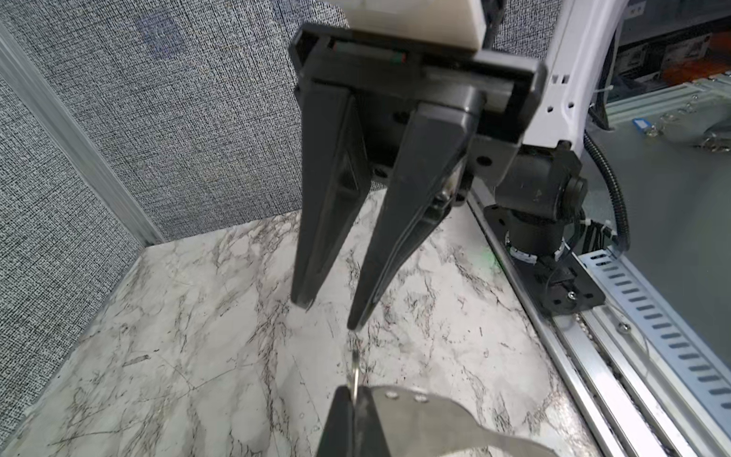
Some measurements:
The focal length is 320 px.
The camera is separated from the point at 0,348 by 45 cm.
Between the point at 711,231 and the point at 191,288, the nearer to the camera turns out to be the point at 711,231.
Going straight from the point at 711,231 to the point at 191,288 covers 77 cm.
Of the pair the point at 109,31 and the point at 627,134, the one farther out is the point at 627,134.
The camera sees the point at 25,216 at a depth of 52 cm.
